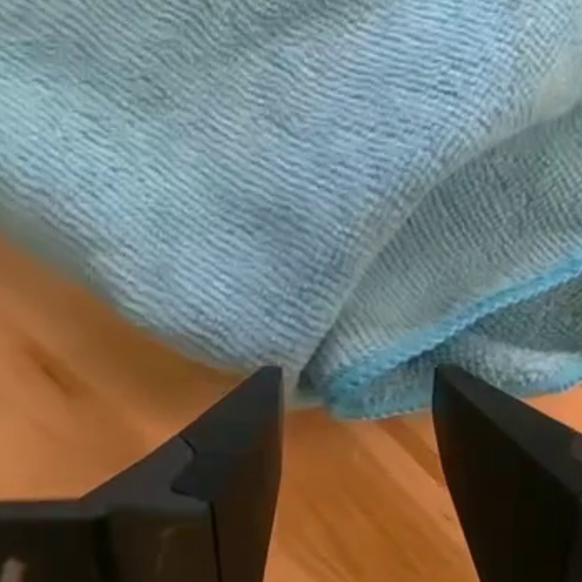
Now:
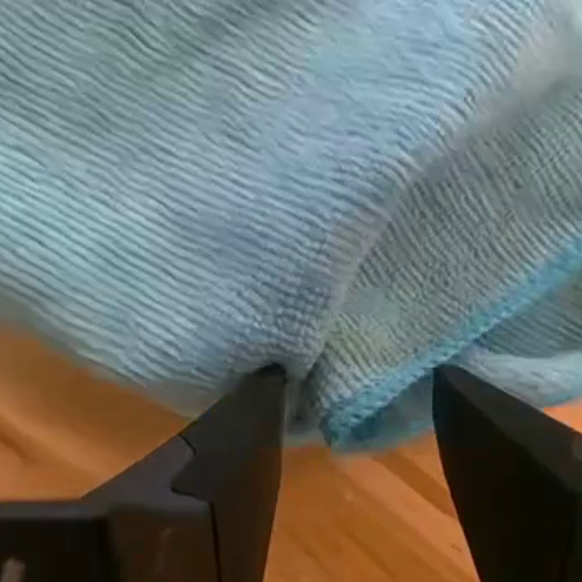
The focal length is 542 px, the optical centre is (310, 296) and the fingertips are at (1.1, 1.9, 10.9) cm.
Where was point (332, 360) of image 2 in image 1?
[336, 332]
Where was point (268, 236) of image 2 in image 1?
[304, 218]
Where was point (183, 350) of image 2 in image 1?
[216, 310]
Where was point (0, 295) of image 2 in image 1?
[58, 240]
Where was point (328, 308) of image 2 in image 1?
[348, 287]
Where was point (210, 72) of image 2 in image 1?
[264, 64]
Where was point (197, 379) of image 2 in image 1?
[223, 338]
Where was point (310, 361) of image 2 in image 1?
[323, 334]
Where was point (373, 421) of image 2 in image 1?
[370, 389]
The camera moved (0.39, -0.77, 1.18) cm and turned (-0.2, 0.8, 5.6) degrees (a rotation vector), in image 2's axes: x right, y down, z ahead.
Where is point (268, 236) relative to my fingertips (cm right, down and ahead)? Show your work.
Match in image 1: (304, 218)
Lens distortion: small
Corrected for the turn = (304, 218) rotated by (0.2, -0.8, -5.6) degrees = (289, 217)
Parallax in x = 289 − 268 = 21 px
Pixels from centre = 289 − 310 = -21 px
Depth = (focal length × move right − pixels from centre × move ahead) ÷ parallax = (542 × 0.39 − (-21) × 1.18) ÷ 21 = (211.38 − (-24.78)) ÷ 21 = 236.16 ÷ 21 = 11.2 cm
Right of the camera = (x − centre x) × depth ÷ focal length = (268 − 310) × 11.2 ÷ 542 = -0.9 cm
Down from the camera = (y − centre y) × depth ÷ focal length = (236 − 296) × 11.2 ÷ 542 = -1.2 cm
Offset = (right, down, depth) − fingertips = (-0.9, -1.2, 11.2) − (1.1, 1.9, 10.9) = (-2.0, -3.1, 0.3) cm
Would closing now pinch that exact spot? no
